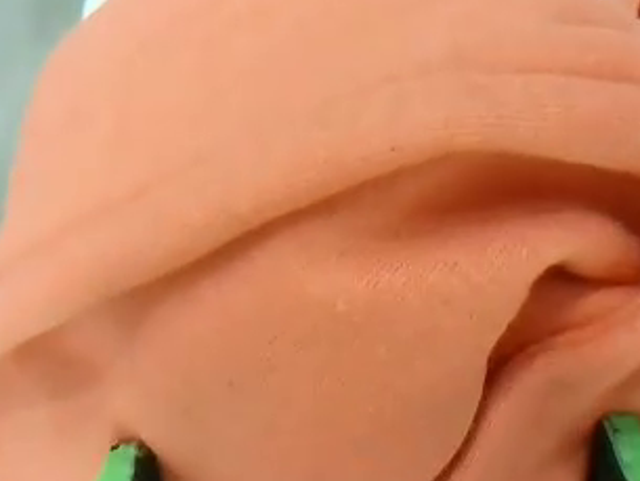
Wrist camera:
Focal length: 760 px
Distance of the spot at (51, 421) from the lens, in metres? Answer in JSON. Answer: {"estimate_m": 0.141}
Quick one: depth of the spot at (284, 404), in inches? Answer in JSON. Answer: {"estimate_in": 4.6}
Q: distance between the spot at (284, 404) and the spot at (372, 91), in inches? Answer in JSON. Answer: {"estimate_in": 2.0}
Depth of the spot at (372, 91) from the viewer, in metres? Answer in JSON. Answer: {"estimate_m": 0.096}
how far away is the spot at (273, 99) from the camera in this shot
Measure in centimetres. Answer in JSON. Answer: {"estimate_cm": 10.2}
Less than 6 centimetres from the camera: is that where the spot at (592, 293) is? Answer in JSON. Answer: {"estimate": false}
